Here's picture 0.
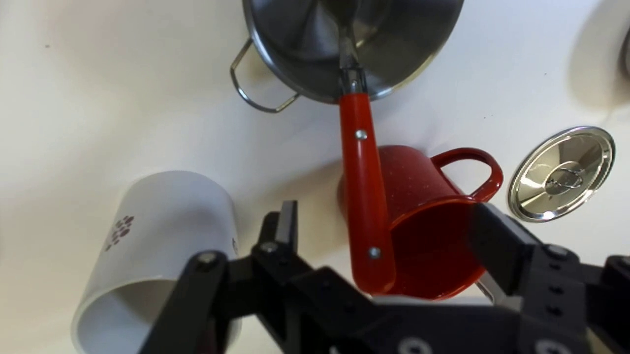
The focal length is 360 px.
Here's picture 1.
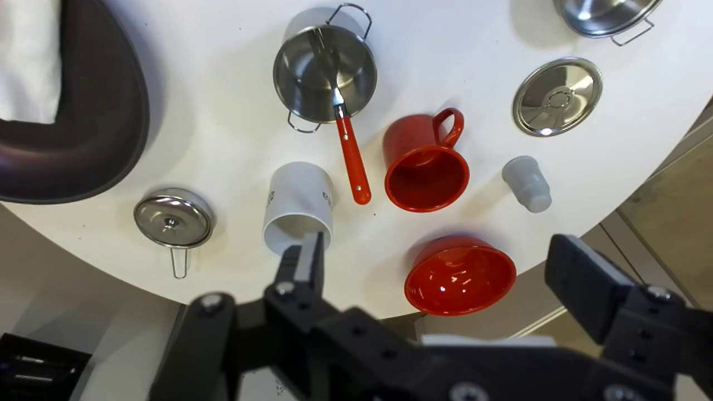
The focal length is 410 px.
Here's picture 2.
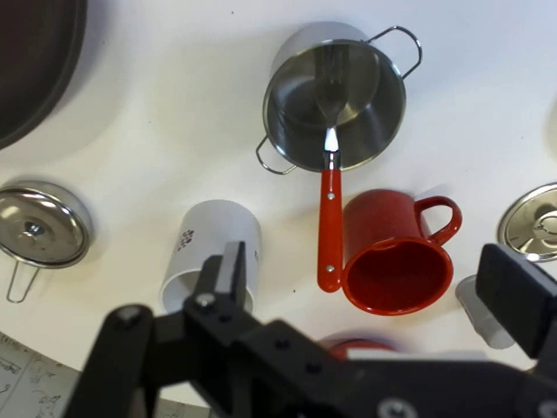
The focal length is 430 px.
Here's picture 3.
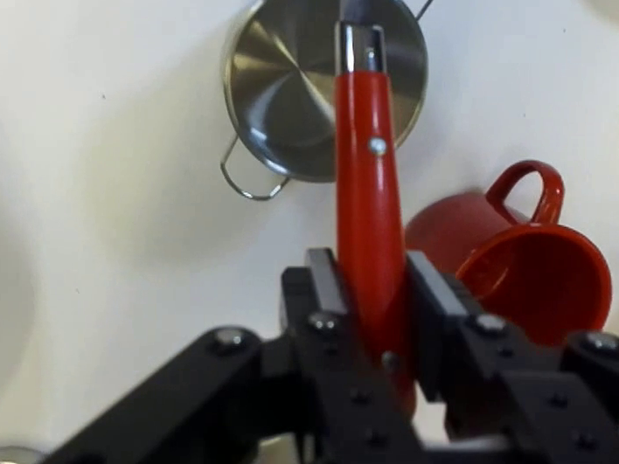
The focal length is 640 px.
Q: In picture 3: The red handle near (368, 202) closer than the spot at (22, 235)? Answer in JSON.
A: {"answer": true}
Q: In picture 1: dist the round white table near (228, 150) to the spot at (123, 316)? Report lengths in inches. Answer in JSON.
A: {"answer_in": 44.5}
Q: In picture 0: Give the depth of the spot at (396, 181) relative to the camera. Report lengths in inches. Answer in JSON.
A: {"answer_in": 8.7}
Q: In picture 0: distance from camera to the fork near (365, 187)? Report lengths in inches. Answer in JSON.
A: {"answer_in": 5.6}
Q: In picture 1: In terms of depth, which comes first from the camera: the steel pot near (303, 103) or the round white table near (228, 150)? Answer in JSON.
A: {"answer": "steel pot"}
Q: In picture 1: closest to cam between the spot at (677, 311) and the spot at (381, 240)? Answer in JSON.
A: {"answer": "spot at (677, 311)"}
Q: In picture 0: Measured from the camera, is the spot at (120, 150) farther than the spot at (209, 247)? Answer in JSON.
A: {"answer": true}
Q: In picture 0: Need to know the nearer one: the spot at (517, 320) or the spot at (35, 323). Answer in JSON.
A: {"answer": "spot at (517, 320)"}
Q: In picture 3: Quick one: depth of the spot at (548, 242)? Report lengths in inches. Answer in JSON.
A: {"answer_in": 14.1}
